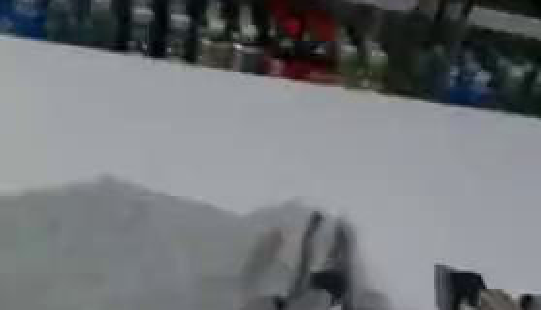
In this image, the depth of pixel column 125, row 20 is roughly 1343 mm.
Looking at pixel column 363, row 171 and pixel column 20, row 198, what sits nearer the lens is pixel column 20, row 198.
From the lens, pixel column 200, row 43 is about 1329 mm away.
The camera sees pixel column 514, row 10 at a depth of 1369 mm.
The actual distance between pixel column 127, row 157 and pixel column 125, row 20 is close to 994 mm.
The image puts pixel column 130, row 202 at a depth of 371 mm.
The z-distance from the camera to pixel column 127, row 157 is 411 mm.
